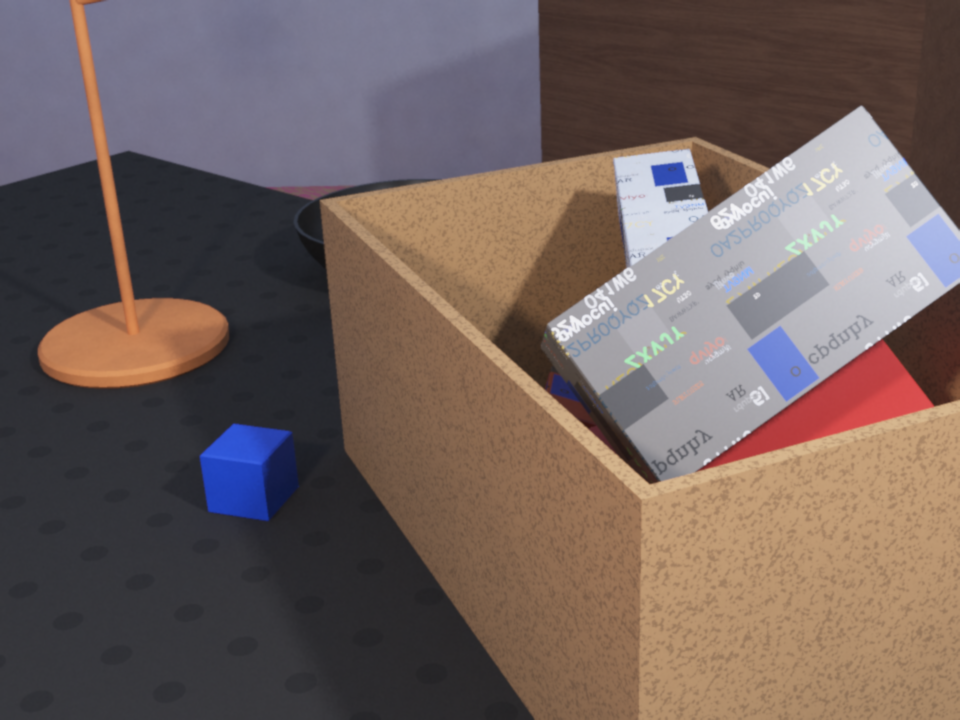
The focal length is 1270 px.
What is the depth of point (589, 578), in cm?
49.4
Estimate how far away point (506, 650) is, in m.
0.606
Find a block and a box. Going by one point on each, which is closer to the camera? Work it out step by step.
Block: at (249, 472), depth ~ 74.1 cm
Box: at (756, 301), depth ~ 55.0 cm
Depths: 55.0 < 74.1
Closer: box
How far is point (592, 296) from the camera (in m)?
0.550
